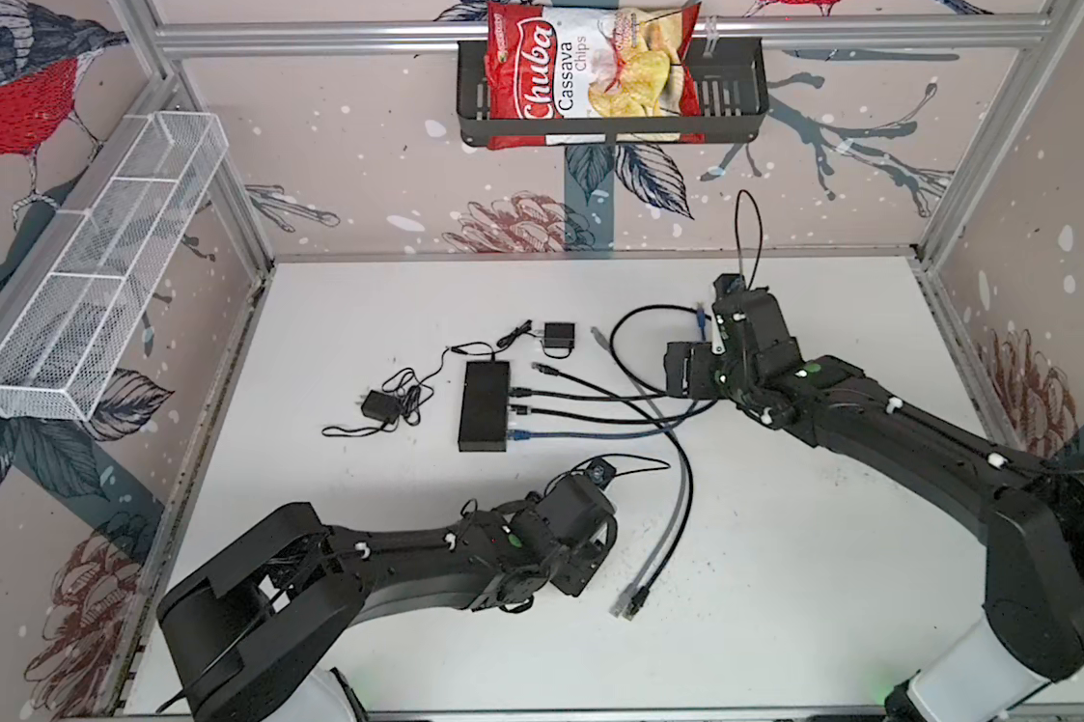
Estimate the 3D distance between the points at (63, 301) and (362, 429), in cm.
40.0
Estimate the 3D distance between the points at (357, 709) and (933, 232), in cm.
115.3
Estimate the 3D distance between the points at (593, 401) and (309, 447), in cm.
41.8
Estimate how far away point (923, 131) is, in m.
1.108
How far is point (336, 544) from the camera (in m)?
0.487
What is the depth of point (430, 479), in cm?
100.3
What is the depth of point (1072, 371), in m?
0.958
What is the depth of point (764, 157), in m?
1.162
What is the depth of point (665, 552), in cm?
89.1
